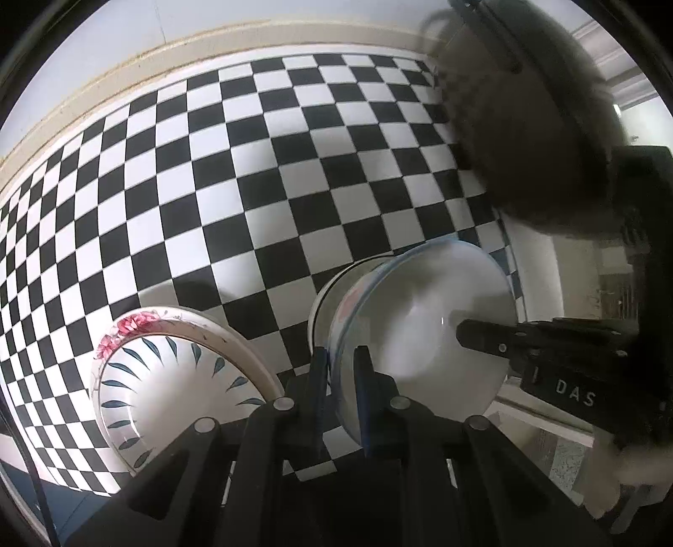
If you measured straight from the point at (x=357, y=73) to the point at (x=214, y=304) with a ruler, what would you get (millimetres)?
Roughly 344 millimetres in a straight line.
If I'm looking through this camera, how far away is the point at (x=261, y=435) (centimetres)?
The depth is 6.1 centimetres.
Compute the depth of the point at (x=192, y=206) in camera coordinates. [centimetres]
About 21.7 centimetres.
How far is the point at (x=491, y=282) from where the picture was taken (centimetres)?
It's about 14.4 centimetres away.
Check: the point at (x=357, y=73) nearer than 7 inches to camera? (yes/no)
No
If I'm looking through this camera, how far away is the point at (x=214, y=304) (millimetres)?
219 millimetres from the camera.
